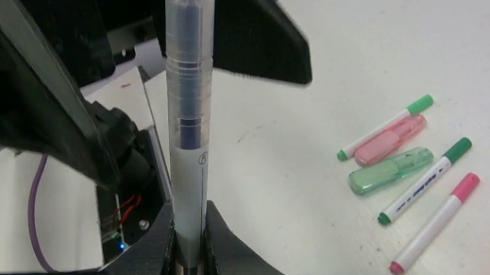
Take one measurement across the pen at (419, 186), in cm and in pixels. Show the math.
Actual size ≈ 12.4 cm
Edges: (381, 223), (469, 140)
Size in the image = sqrt((469 - 381)^2 + (223 - 140)^2) = 121 px
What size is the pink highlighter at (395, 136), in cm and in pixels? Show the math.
Actual size ≈ 8.7 cm
Edges: (357, 162), (423, 118)
Size in the image = sqrt((423 - 357)^2 + (162 - 118)^2) = 79 px
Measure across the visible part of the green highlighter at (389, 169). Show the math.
Actual size ≈ 8.8 cm
Edges: (350, 186), (431, 152)
Size in the image = sqrt((431 - 350)^2 + (186 - 152)^2) = 88 px
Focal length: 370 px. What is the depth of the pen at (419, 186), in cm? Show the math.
Depth = focal length * actual size / size in the image = 370 * 12.4 / 121 = 37.9 cm
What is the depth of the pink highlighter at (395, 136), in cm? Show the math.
Depth = focal length * actual size / size in the image = 370 * 8.7 / 79 = 40.7 cm
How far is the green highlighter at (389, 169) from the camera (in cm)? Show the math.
Depth = focal length * actual size / size in the image = 370 * 8.8 / 88 = 37.0 cm
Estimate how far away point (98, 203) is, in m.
0.580
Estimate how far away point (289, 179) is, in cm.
45.3
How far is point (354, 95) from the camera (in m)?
0.479
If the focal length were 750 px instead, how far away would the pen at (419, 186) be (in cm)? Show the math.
Depth = focal length * actual size / size in the image = 750 * 12.4 / 121 = 76.9 cm
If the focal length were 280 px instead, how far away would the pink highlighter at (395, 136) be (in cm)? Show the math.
Depth = focal length * actual size / size in the image = 280 * 8.7 / 79 = 30.8 cm
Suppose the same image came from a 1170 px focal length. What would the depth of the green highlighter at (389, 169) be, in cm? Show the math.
Depth = focal length * actual size / size in the image = 1170 * 8.8 / 88 = 117.0 cm
